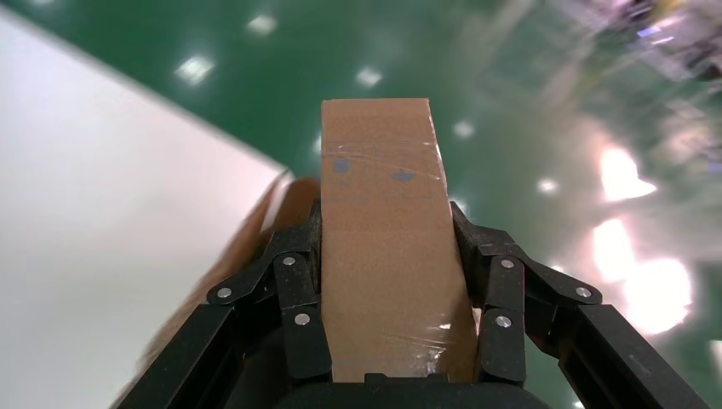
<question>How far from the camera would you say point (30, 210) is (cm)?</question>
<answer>54.6 cm</answer>
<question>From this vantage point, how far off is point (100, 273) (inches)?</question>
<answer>21.3 in</answer>
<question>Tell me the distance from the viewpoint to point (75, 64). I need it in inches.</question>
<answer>27.4 in</answer>
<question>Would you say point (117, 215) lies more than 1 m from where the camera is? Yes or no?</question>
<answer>No</answer>
